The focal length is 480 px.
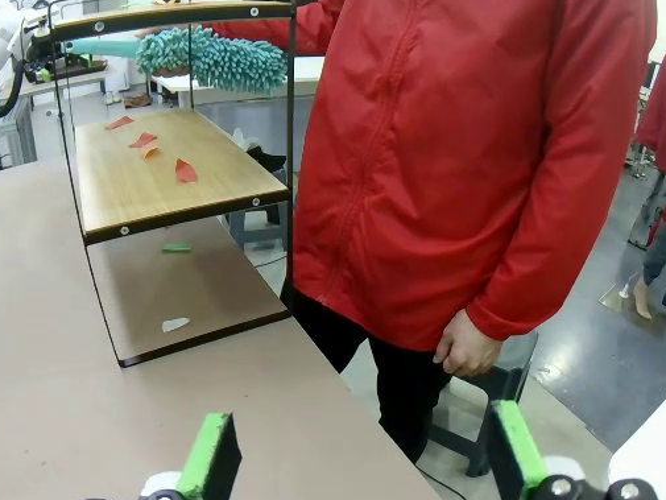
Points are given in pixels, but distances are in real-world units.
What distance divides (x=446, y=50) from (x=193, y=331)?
16.20 inches

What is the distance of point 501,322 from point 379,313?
17.5cm

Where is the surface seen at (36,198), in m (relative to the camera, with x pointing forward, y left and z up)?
(0.818, 0.591, 0.112)

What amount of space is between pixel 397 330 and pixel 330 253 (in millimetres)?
138

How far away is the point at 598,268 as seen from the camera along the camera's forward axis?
2495mm

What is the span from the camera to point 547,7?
0.387 metres

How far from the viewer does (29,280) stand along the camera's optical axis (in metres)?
0.586

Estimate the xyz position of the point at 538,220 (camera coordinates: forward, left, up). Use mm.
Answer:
(448, -207, 31)

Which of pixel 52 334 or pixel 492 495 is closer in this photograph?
pixel 52 334

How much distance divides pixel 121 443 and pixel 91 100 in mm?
5210

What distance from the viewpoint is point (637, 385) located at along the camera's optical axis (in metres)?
1.680

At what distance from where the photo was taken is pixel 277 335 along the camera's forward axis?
20.80 inches

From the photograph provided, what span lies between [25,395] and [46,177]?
663 millimetres

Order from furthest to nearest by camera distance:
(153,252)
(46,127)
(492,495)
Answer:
1. (46,127)
2. (492,495)
3. (153,252)

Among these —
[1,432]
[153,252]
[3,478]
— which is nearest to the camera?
[3,478]

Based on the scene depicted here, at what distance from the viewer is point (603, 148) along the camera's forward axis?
40.1cm

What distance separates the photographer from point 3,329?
0.495 meters

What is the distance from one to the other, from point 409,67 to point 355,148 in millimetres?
123

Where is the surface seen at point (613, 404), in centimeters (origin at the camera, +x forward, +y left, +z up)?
(159.1, -112.2, -60.0)

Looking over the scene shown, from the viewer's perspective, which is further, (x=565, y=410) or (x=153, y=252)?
(x=565, y=410)

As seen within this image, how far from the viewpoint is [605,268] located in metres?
2.502

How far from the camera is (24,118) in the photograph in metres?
2.304

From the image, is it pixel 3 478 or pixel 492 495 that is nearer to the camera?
pixel 3 478
